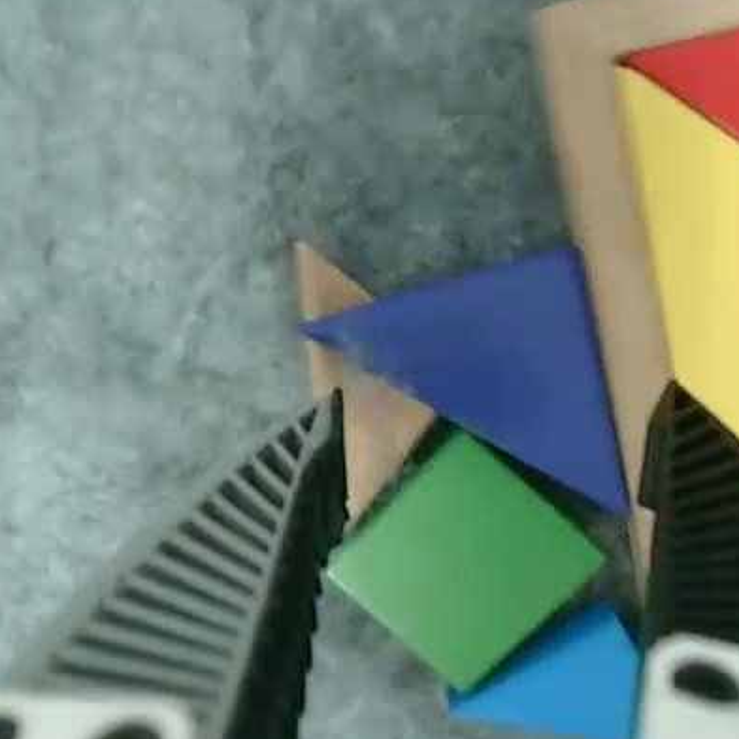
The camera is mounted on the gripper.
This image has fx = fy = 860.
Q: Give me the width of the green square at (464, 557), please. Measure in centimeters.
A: around 3.5 centimeters
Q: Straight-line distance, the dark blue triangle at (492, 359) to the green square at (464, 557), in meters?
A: around 0.034 meters
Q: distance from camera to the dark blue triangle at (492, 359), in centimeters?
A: around 14.0 centimeters
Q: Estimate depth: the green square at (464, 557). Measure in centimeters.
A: around 14.5 centimeters
